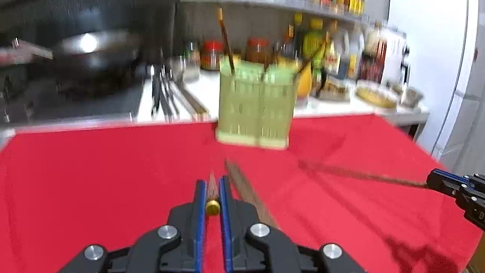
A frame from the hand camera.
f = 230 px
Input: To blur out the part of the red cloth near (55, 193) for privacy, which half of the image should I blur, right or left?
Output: left
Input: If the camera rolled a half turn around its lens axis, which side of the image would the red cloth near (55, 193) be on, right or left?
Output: right
